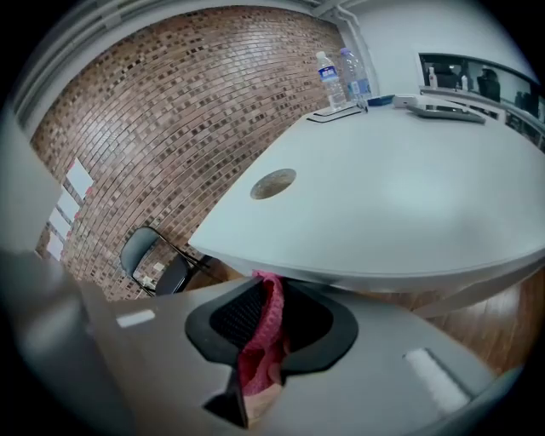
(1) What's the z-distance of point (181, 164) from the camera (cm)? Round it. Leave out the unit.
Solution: 90
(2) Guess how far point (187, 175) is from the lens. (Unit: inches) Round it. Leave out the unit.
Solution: 38
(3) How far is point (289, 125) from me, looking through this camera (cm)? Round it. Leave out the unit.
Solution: 133
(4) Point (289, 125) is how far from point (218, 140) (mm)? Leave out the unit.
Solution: 843
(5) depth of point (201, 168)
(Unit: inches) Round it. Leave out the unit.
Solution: 40
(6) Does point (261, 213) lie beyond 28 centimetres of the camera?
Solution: no
